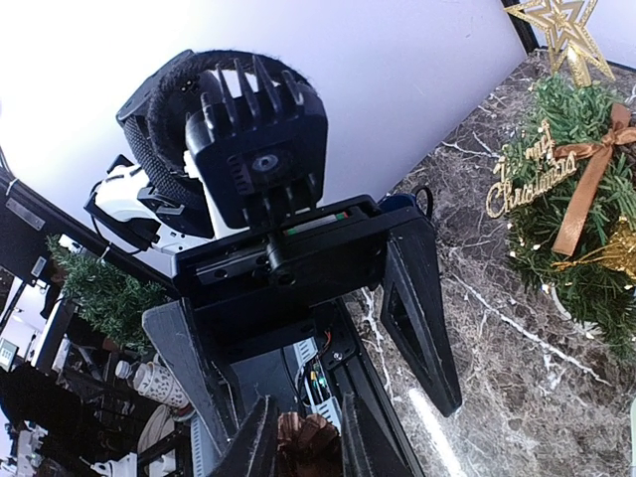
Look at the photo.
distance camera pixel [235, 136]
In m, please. 0.080 meters.
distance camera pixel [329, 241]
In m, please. 0.139 meters.
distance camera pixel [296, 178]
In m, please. 0.108 meters.
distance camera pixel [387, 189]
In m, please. 0.746 meters.
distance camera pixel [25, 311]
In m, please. 2.704 meters.
